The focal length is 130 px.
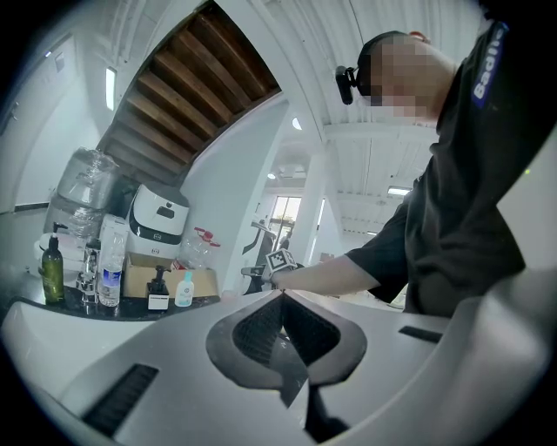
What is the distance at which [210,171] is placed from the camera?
1.483 m

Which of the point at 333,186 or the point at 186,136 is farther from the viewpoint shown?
the point at 333,186

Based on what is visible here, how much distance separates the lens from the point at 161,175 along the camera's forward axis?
5.280 feet

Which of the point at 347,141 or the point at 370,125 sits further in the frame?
the point at 347,141

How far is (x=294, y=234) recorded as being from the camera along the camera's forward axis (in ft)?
5.416

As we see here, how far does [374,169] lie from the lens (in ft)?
6.447

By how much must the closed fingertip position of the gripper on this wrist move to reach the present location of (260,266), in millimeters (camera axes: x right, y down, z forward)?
(-74, 102, 340)

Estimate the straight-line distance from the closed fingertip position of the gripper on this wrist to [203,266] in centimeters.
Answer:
99.1

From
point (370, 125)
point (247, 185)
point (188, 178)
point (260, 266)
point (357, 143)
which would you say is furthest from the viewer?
point (188, 178)

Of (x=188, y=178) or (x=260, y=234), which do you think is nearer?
(x=260, y=234)

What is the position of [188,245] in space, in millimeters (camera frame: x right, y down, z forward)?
(-620, 150, 788)

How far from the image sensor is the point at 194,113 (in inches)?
44.05

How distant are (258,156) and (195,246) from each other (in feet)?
2.930

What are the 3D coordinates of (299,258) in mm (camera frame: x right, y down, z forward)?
(243, 418, 1527)

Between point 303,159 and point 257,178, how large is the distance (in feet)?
6.946

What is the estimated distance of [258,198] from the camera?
1.025 m

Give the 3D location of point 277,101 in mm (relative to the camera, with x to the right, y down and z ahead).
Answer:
(-28, -1585, 1349)

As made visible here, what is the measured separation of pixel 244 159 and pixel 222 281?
42.72 inches

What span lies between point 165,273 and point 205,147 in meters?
1.680

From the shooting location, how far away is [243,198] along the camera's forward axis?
1001mm

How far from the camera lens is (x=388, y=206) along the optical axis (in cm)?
266.8

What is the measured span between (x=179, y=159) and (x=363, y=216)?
469.6 centimetres

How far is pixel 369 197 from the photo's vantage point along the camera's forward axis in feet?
8.915

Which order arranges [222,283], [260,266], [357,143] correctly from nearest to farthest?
[260,266]
[222,283]
[357,143]

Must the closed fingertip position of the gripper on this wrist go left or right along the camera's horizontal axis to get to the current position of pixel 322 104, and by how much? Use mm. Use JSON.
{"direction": "right", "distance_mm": 531}

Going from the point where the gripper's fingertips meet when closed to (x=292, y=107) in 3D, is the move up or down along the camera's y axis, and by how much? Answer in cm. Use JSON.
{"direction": "up", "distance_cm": 136.2}

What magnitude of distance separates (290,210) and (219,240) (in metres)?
3.560
